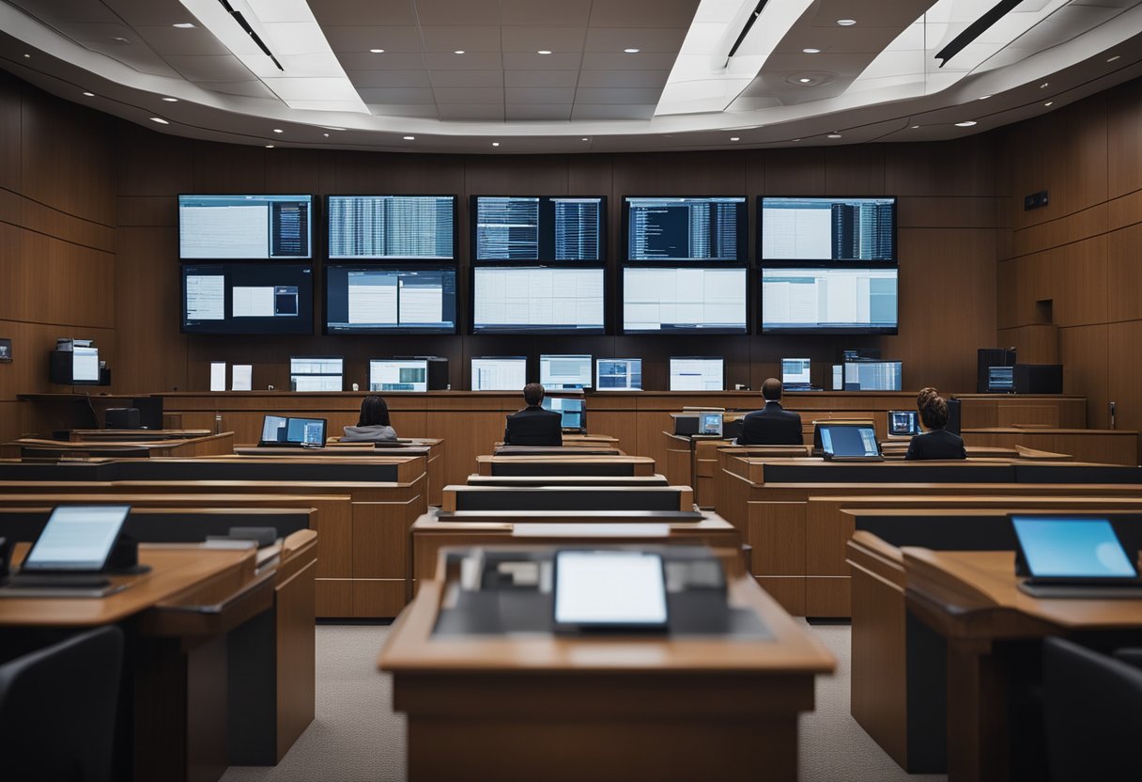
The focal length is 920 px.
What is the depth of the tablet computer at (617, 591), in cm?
193.5
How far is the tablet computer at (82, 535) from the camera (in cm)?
237.1
